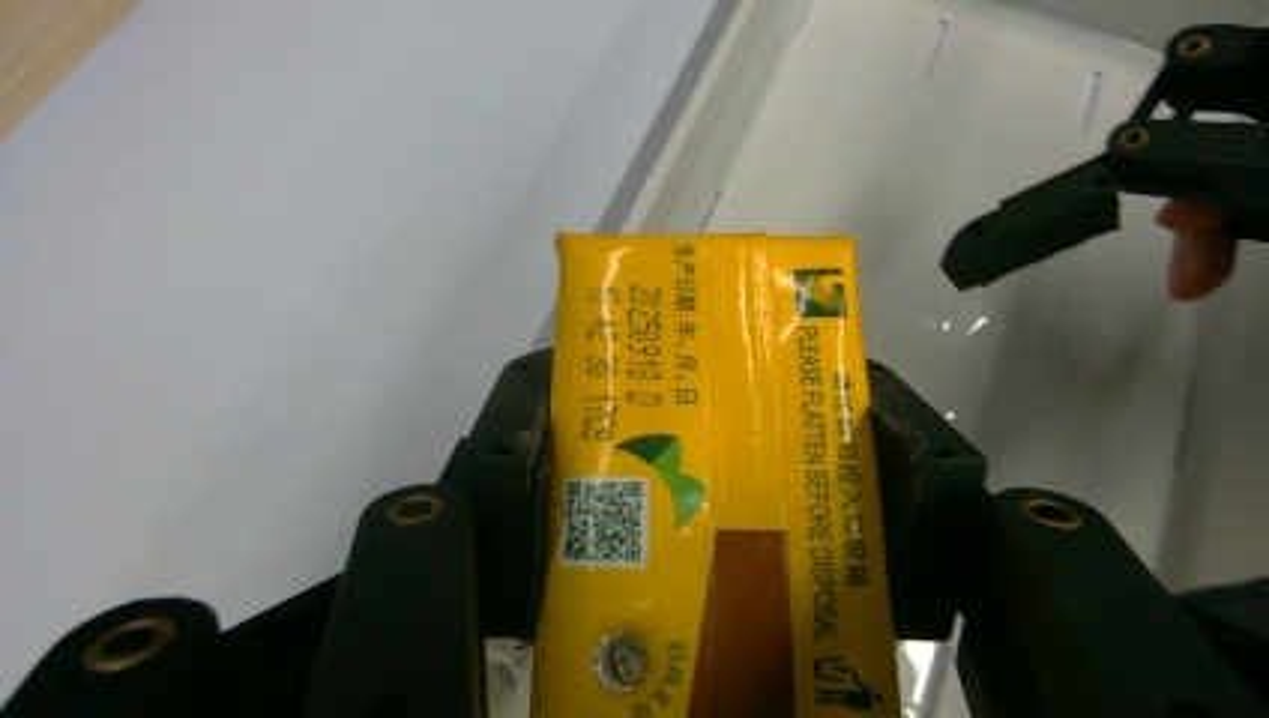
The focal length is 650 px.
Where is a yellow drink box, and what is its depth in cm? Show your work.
Position in the image: (716, 608)
Edge pixels: (555, 475), (875, 475)
Apparent span = 875 − 555 = 320 px
Physical span ≈ 3.9 cm
Depth = focal length × physical span / apparent span = 650 × 3.9 / 320 = 7.9 cm
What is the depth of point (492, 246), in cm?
24.1
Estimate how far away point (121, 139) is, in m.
0.25
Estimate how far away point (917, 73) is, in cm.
26.5
